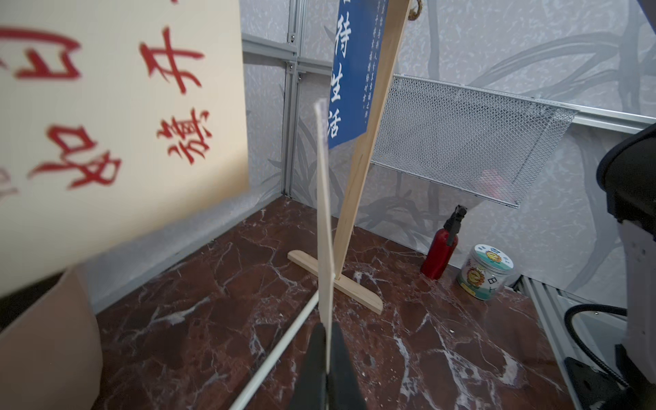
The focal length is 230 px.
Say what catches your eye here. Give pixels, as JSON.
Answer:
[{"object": "red bottle", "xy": [442, 244]}]

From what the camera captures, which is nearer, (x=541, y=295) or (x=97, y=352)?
(x=97, y=352)

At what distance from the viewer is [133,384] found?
29.4 cm

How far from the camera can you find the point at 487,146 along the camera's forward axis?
0.522 m

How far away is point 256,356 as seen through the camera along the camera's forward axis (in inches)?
13.65

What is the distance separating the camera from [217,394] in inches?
11.80

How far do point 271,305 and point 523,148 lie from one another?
0.588 metres

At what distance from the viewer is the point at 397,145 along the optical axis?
1.982 feet

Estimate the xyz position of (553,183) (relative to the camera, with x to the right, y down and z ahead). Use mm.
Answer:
(505, -42, 510)

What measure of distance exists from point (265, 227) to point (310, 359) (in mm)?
557

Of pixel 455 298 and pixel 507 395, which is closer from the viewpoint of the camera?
pixel 507 395

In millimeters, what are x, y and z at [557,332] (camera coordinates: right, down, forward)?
(474, 247, 470)

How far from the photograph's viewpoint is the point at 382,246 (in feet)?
2.037

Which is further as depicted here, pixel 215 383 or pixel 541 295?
pixel 541 295

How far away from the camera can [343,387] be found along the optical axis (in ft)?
0.206

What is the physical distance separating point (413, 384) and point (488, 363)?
15.3cm

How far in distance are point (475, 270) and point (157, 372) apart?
59.4cm

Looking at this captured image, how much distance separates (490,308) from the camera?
0.497 m
